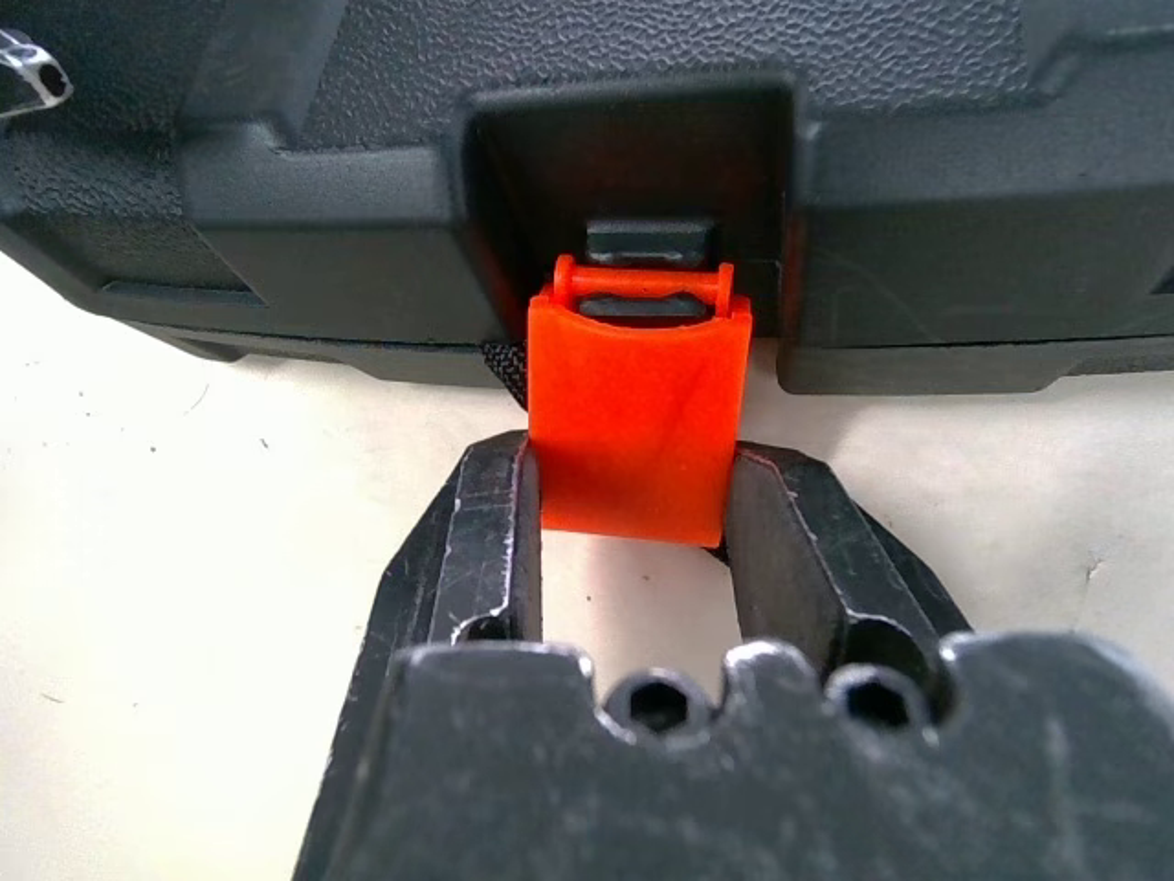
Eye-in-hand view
[request] I'm about to grab the orange latch. How wide is it? In mm, please.
[reply] about 29 mm
[request] Find the depth of the orange latch. In mm, please.
[reply] about 97 mm
